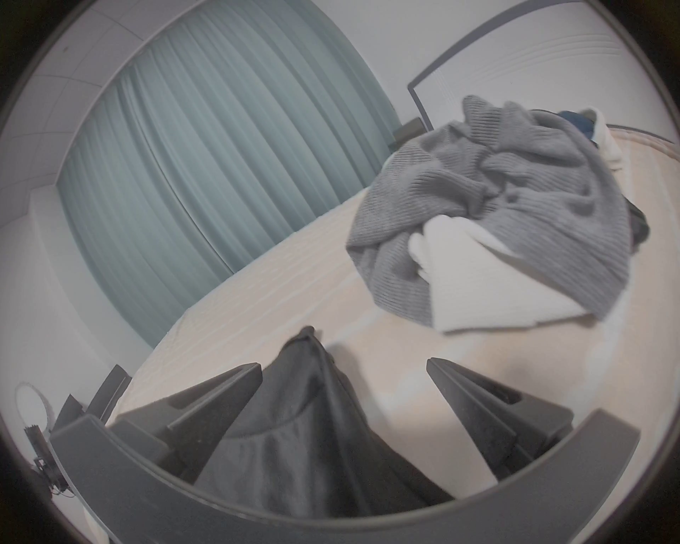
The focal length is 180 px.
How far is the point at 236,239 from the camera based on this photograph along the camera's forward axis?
1.247 meters

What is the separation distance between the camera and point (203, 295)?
4.477ft

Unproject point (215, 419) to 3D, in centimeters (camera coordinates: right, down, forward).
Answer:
(-4.7, 5.6, 5.0)

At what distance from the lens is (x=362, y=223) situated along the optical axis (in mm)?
180

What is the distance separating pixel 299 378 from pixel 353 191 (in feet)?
4.360

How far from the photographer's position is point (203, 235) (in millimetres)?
1190

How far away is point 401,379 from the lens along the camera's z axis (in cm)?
10.1

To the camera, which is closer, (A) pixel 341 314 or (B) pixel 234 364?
(A) pixel 341 314

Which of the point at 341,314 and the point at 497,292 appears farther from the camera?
the point at 341,314

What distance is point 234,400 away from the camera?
6.3 centimetres

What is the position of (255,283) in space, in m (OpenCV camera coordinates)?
(-0.245, 0.034, 0.507)

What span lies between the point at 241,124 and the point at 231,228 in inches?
29.58

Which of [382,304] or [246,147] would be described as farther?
[246,147]

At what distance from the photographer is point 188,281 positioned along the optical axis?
4.252ft

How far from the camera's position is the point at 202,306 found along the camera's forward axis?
75.6 centimetres

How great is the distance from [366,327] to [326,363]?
5.0 cm

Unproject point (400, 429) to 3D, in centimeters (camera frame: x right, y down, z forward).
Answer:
(3.3, 8.4, 7.7)

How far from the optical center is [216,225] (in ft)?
3.873

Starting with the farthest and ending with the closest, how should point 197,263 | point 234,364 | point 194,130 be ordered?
point 197,263 > point 194,130 > point 234,364

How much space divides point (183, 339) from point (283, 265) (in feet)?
1.413

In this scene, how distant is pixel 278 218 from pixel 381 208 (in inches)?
48.24

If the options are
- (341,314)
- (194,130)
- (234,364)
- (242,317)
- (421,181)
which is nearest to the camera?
(421,181)
